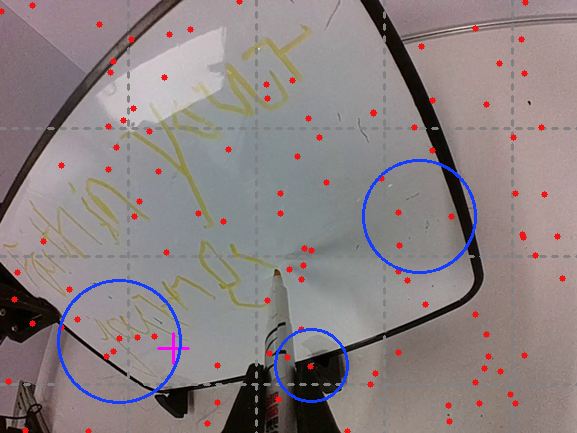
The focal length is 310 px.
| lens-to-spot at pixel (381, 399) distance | 6.9 inches |
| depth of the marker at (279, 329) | 4.1 inches |
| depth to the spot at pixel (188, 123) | 4.6 inches |
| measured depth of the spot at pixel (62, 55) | 22.5 inches |
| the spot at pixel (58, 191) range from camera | 5.5 inches |
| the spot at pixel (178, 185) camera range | 5.3 inches |
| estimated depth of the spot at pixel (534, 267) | 6.1 inches |
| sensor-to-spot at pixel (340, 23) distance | 3.6 inches |
